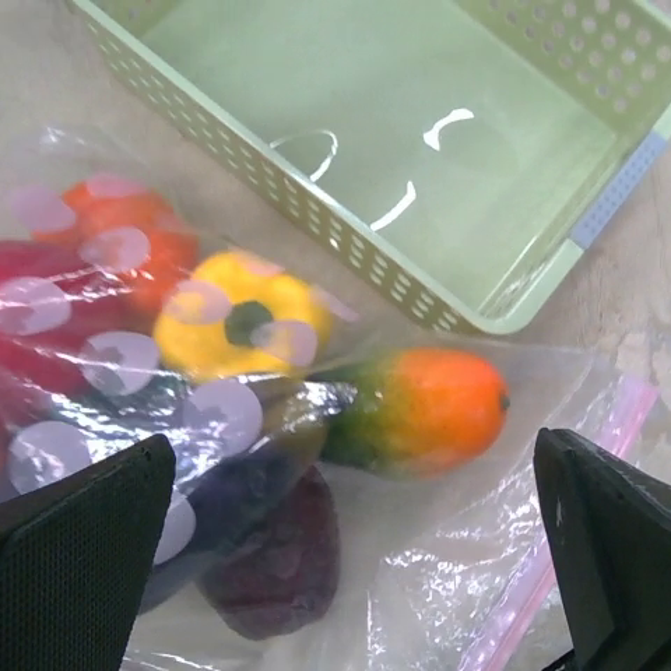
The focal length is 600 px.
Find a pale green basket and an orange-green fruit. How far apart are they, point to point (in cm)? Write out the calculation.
Pale green basket: pixel (601, 49), depth ≈ 35.4 cm
Orange-green fruit: pixel (421, 425), depth ≈ 25.1 cm
Offset in the image plane ≈ 23.6 cm
Depth offset = 35.4 - 25.1 = 10.3 cm
Distance = √(offset in the image plane² + depth offset²) = √(23.6² + 10.3²) = 25.7 cm
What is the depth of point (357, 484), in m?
0.330
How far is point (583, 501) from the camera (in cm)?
11.3
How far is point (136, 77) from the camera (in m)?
0.322
